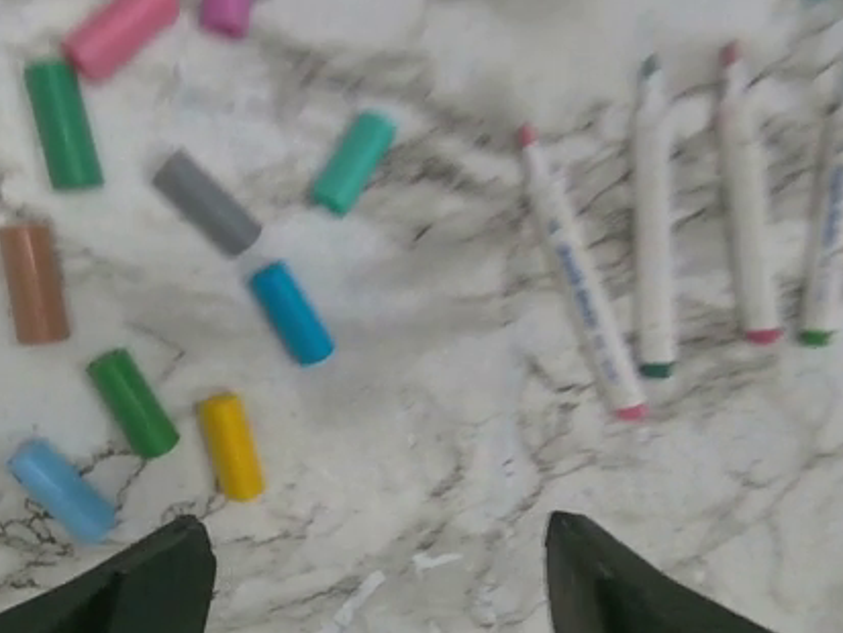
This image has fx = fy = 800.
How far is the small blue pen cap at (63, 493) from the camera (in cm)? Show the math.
True span ≈ 3.2 cm
Endpoints: (18, 448), (105, 535)
Span in pixels = √((105 − 18)² + (535 − 448)²) = 123 px
Depth = focal length × true span / span in pixels = 800 × 3.2 / 123 = 20.8 cm
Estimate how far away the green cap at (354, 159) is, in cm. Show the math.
True span ≈ 3.2 cm
Endpoints: (326, 205), (382, 115)
Span in pixels = √((382 − 326)² + (205 − 115)²) = 106 px
Depth = focal length × true span / span in pixels = 800 × 3.2 / 106 = 24.2 cm
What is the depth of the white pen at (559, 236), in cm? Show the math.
True span ≈ 10.9 cm
Endpoints: (518, 134), (633, 420)
Span in pixels = √((633 − 518)² + (420 − 134)²) = 308 px
Depth = focal length × true span / span in pixels = 800 × 10.9 / 308 = 28.3 cm
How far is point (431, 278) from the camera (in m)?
0.259
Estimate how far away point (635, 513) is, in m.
0.316
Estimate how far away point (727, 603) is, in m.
0.350
